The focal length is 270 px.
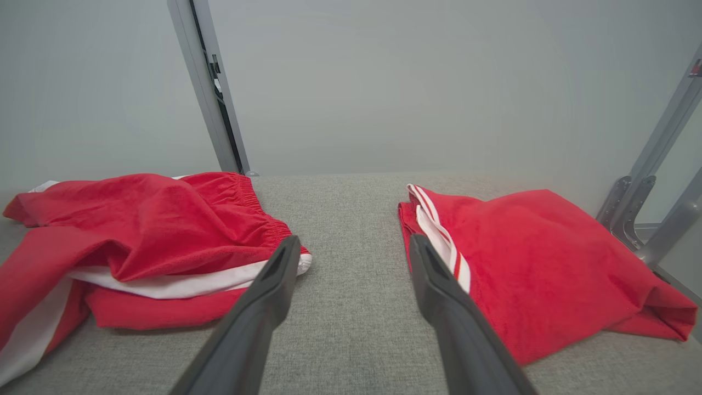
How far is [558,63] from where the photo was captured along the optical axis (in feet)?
1.673

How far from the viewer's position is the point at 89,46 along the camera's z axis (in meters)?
0.504

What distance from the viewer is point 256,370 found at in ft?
0.217

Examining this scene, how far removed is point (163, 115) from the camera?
23.01 inches

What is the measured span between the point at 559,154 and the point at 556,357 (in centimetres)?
62.6

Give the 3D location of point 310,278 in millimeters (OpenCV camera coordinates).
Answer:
(-32, 46, 210)

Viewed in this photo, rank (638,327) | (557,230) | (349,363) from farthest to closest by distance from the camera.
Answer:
(557,230)
(638,327)
(349,363)

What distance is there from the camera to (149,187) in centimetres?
23.2

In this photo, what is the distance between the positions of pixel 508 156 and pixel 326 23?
486 mm

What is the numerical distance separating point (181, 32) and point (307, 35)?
238mm

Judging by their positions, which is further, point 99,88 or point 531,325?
point 99,88

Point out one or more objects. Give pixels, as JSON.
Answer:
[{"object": "shorts", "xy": [137, 231]}]

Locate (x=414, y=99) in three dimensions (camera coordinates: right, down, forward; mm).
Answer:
(133, -251, 564)

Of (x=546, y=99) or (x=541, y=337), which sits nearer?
(x=541, y=337)

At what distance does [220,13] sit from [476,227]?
1.897 ft

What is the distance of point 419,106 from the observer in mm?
572

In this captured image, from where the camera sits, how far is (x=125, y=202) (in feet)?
0.807

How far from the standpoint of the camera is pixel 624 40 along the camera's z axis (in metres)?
0.477
